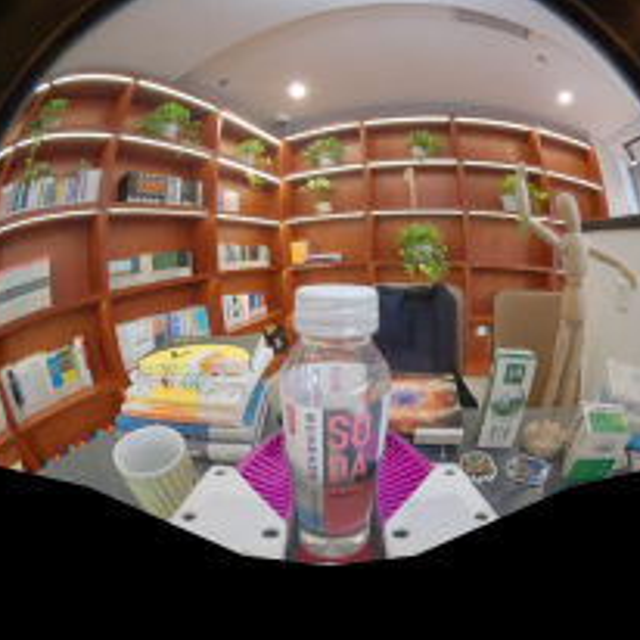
Kindly provide the distance between pixel x=138, y=212 and pixel x=495, y=337. [centimetres] Answer in JSON.
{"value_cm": 177}

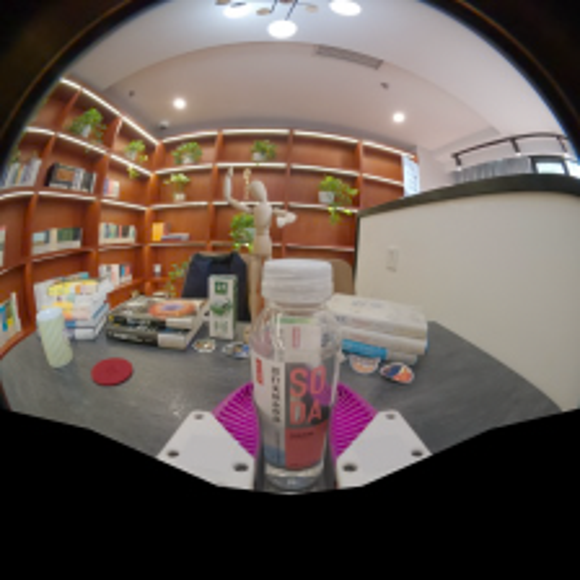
Kindly provide the distance between pixel x=115, y=301 and the white cap @ x=296, y=275. [centimetres] Answer in JSON.
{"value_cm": 254}

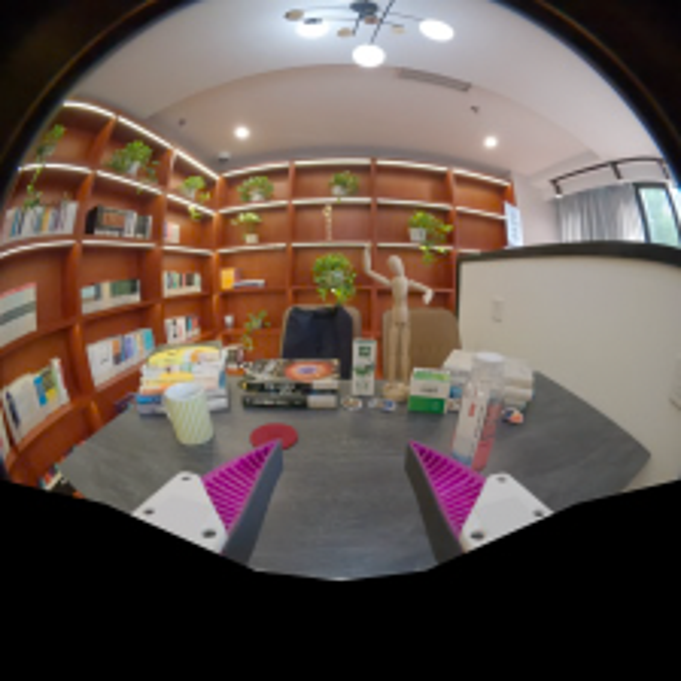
Kindly provide the distance between the grey table @ x=351, y=457 and the pale green cup @ x=190, y=414. [centimetres] Answer in JSON.
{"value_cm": 28}

